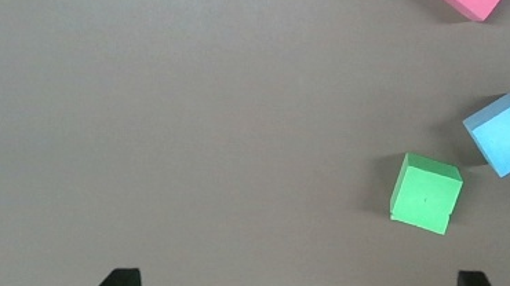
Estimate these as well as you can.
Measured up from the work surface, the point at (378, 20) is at 0.0 cm.
